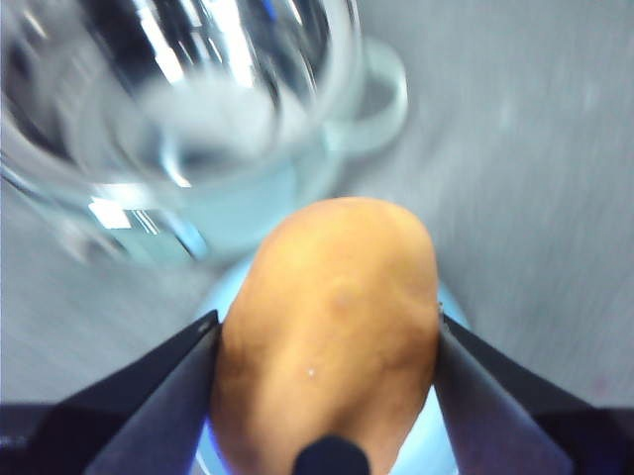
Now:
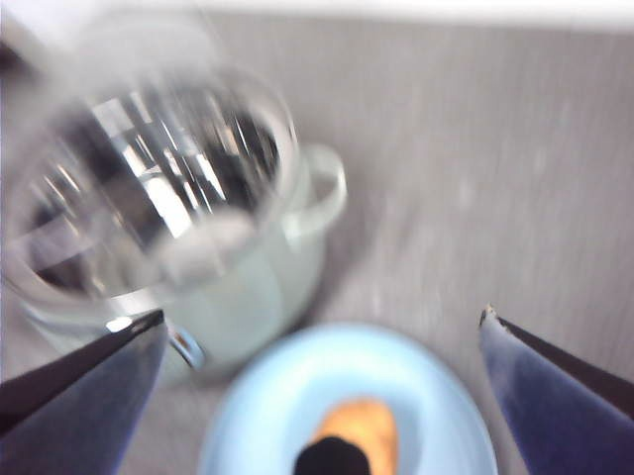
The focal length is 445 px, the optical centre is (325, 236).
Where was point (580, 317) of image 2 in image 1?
[580, 273]
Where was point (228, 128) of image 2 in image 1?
out of view
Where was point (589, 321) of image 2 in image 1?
[587, 279]
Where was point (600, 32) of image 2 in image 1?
out of view
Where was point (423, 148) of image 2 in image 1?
[470, 43]
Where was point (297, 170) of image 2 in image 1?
[352, 65]
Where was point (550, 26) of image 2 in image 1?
out of view
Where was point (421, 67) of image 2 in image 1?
out of view
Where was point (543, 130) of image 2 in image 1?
[602, 55]
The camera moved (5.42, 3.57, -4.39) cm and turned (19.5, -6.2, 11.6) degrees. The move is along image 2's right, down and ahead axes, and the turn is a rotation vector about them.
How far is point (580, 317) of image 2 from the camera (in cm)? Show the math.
In image 1: (580, 273)
Lens distortion: small
Corrected for the turn = (580, 273) rotated by (-19.5, 6.2, -11.6) degrees = (690, 376)
Shift in x = 690 - 580 = 110 px
Pixels from centre = 690 - 325 = 365 px
Depth = (focal length · move right - pixels from centre · move ahead) / shift = (445 · 5.42 - 365 · (-4.39)) / 110 = (2411.9 - (-1602.35)) / 110 = 4014.25 / 110 = 36.5 cm
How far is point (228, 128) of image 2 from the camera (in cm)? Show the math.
In image 1: out of view, so can't triangulate
Depth by eye ≈ 41.2 cm
